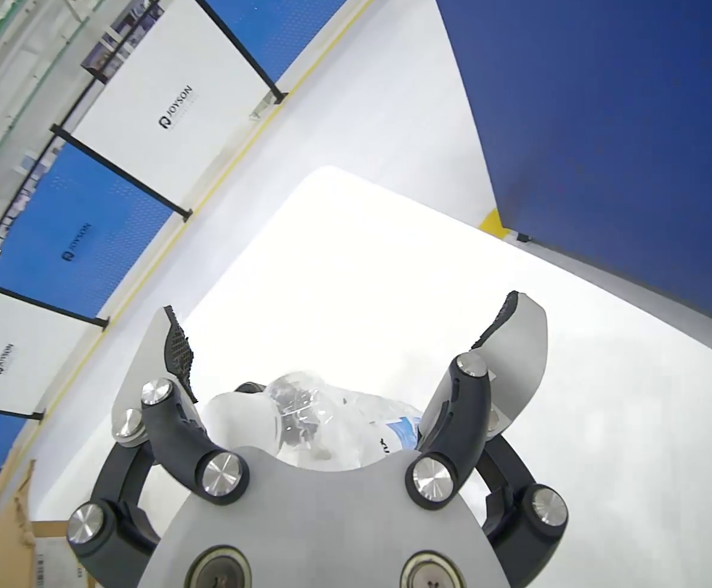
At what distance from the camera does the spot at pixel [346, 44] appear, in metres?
Approximately 2.323 metres.
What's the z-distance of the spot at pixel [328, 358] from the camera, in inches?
I'd say 12.5 inches.
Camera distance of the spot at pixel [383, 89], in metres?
It's roughly 1.727 metres from the lens.
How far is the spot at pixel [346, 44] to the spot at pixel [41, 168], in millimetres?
approx 2623 millimetres
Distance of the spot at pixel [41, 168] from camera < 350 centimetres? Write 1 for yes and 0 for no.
1
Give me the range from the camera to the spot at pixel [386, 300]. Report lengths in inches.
Its depth is about 12.2 inches.
